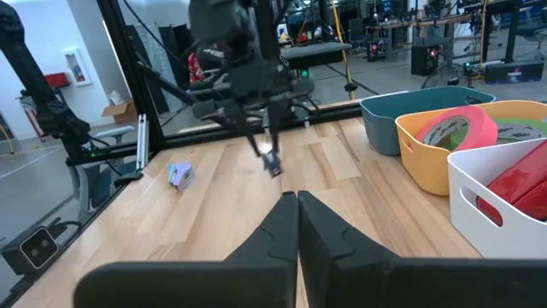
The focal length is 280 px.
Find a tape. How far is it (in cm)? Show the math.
Location: (466, 116)
Endpoints: (417, 134), (494, 123)
Size in pixels = sqrt((494 - 417)^2 + (134 - 123)^2) = 78 px
Real size ≈ 10.5 cm
Depth = focal length * real size / size in pixels = 280 * 10.5 / 78 = 37.7 cm
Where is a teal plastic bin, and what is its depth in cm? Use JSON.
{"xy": [385, 107], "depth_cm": 58.3}
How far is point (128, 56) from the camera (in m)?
0.687
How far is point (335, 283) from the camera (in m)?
0.063
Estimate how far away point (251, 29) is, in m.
0.370
